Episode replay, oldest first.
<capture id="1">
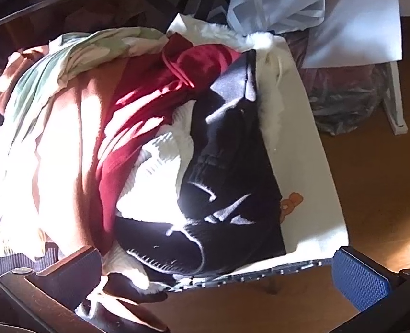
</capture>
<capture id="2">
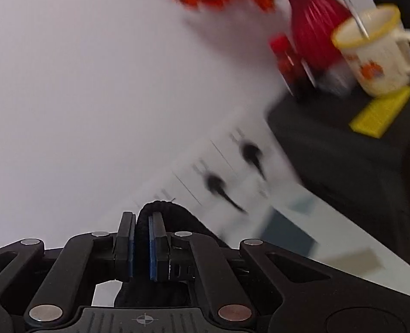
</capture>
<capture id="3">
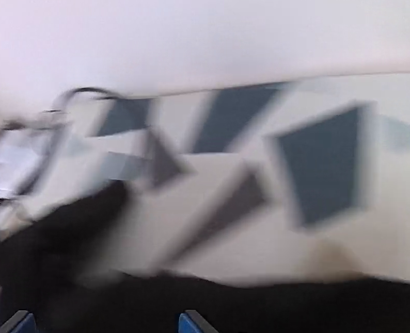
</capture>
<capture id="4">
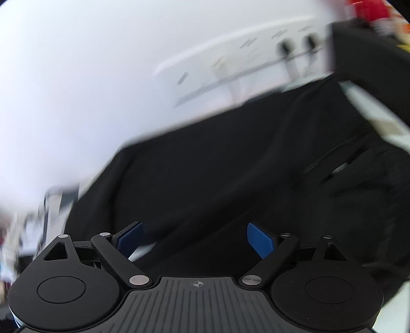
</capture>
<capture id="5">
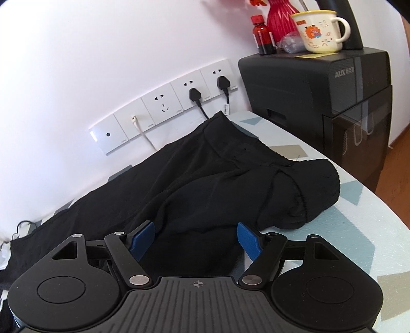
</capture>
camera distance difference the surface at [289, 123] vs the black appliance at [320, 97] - 12.3 cm
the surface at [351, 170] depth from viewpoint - 32.1 cm
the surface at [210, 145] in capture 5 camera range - 36.0 cm
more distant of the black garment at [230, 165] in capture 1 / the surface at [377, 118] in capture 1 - the surface at [377, 118] in capture 1
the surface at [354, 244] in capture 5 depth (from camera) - 14.0 cm
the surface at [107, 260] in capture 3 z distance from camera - 37.2 cm
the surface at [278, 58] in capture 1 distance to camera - 66.8 cm
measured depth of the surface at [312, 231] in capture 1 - 52.2 cm
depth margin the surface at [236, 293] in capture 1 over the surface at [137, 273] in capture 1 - 50.9 cm
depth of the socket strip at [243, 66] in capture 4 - 36.6 cm
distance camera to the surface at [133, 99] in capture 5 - 44.2 cm
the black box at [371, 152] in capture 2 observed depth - 30.2 cm
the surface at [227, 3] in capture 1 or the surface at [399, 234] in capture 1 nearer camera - the surface at [399, 234] in capture 1
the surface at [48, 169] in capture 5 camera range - 47.1 cm
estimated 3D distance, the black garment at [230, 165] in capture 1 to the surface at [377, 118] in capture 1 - 93.3 cm
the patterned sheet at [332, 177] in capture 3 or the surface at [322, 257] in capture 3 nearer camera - the surface at [322, 257] in capture 3
